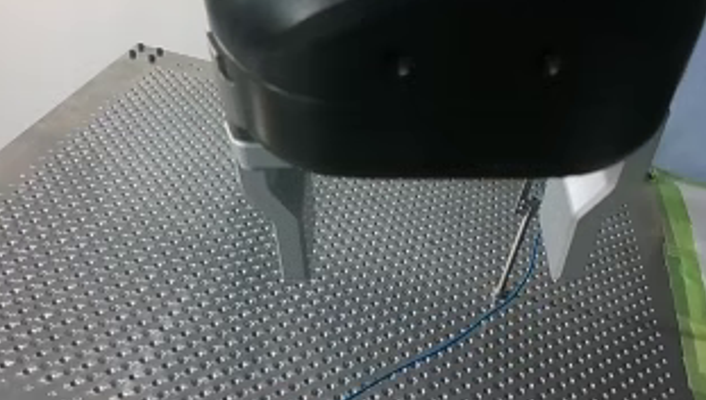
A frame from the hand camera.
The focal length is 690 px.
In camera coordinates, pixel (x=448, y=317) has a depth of 69.6 centimeters.
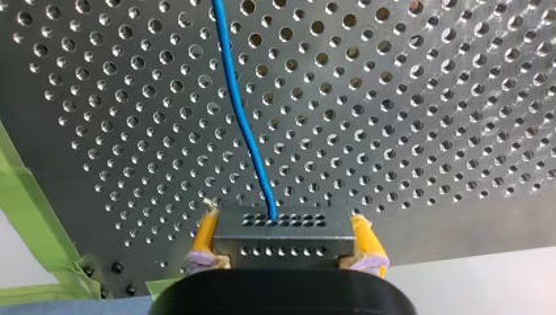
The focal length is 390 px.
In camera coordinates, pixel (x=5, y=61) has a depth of 26.5 centimeters.
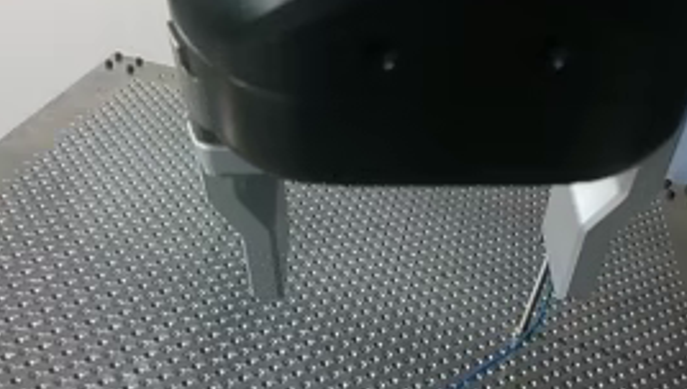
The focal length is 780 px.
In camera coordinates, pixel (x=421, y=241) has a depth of 83.6 centimeters.
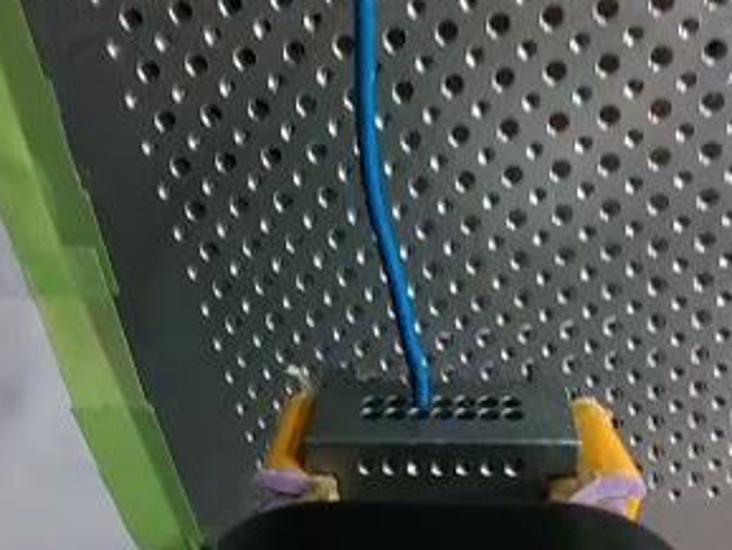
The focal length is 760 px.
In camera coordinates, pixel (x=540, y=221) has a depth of 32.9 centimeters.
